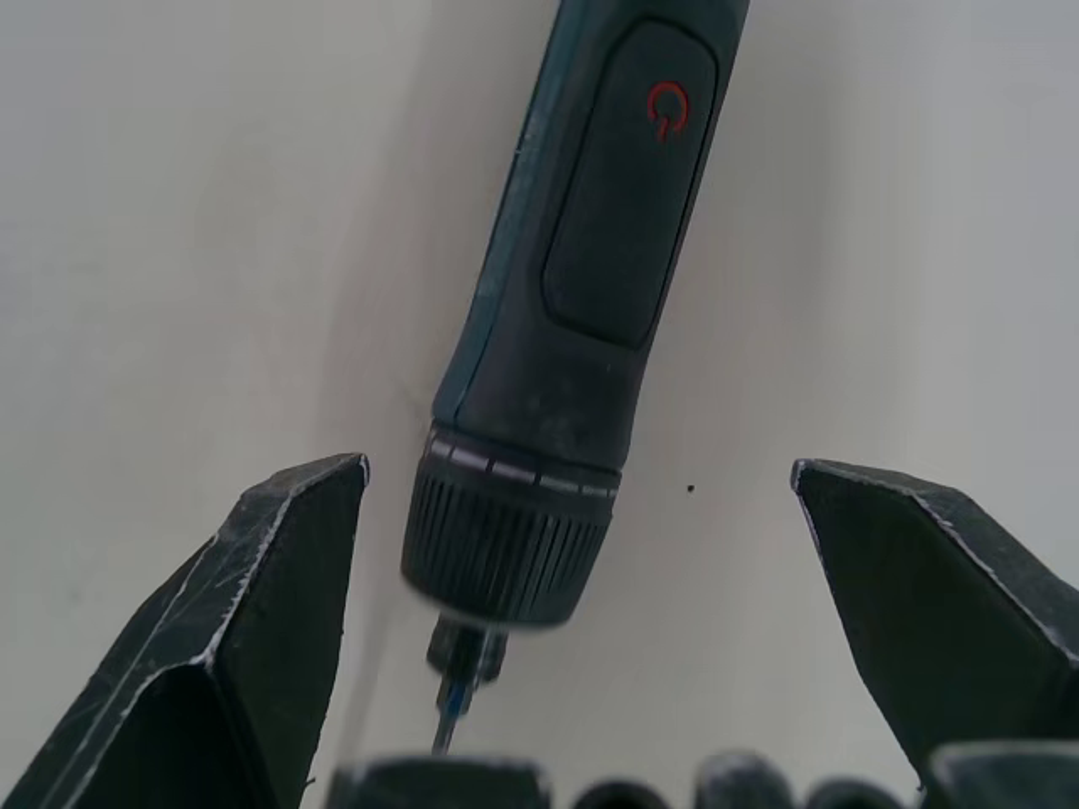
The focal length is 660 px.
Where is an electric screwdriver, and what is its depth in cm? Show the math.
Position in the image: (526, 447)
Opposite edges: (459, 340), (640, 388)
Size in pixels = sqrt((640 - 459)**2 + (388 - 340)**2) = 187 px
Actual size ~ 3.3 cm
Depth = focal length * actual size / size in pixels = 660 * 3.3 / 187 = 11.6 cm
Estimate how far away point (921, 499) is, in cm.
7.6
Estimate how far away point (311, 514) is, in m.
0.079
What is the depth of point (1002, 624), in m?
0.063
